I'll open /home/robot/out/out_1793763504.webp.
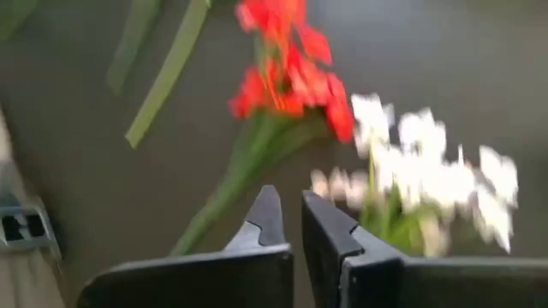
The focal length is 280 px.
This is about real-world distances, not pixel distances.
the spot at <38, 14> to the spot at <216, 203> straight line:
40 cm.
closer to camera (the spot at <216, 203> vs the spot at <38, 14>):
The spot at <216, 203>.
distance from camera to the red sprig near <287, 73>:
26 cm.
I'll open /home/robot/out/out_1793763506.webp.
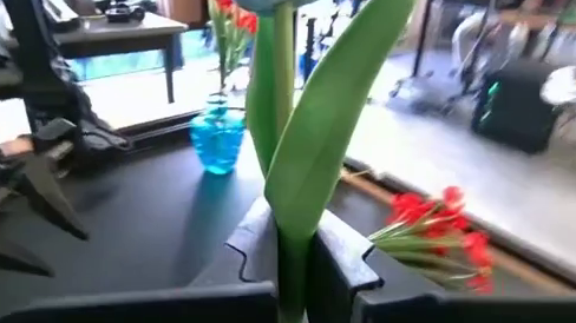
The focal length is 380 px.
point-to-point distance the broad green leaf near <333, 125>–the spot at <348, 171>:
60 cm.
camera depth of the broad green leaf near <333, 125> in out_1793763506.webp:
8 cm.
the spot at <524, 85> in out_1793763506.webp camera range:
292 cm.
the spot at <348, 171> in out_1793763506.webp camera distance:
68 cm.
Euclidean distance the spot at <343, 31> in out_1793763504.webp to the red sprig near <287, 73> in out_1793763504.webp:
9 cm.
